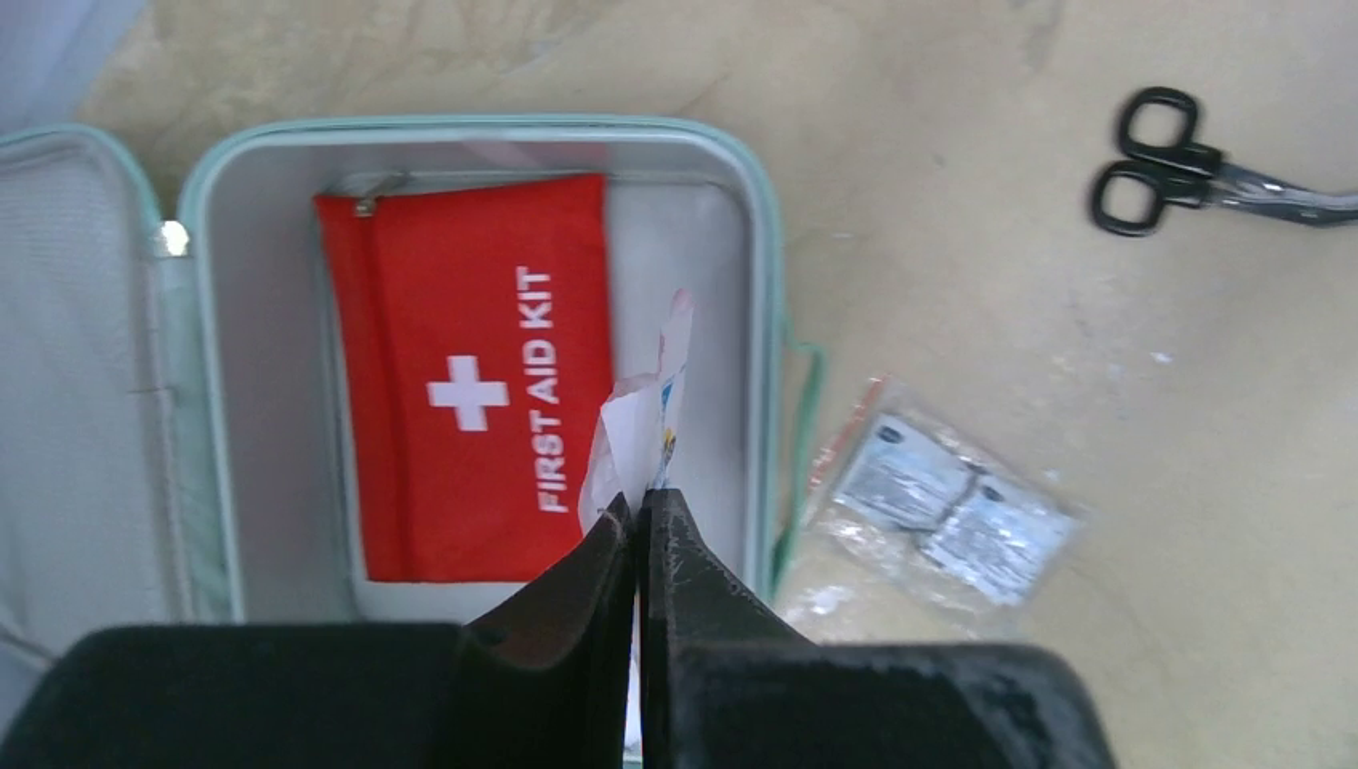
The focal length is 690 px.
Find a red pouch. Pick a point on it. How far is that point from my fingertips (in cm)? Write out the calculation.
Where the fingertips would meet: at (653, 507), depth ~ 14.8 cm
Red pouch: at (468, 271), depth ~ 30.6 cm
Forward = object depth - fingertip depth = 30.6 - 14.8 = 15.8 cm
Right of the fingertips ~ -9.1 cm
Down from the fingertips ~ -7.8 cm
Total distance = sqrt(forward**2 + right**2 + down**2) = sqrt(15.8**2 + (-9.1)**2 + (-7.8)**2) = 19.8 cm
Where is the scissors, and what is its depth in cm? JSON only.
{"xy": [1185, 172], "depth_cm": 29.5}
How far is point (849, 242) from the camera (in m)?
0.32
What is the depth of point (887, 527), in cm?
33.1
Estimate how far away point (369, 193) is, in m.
0.31
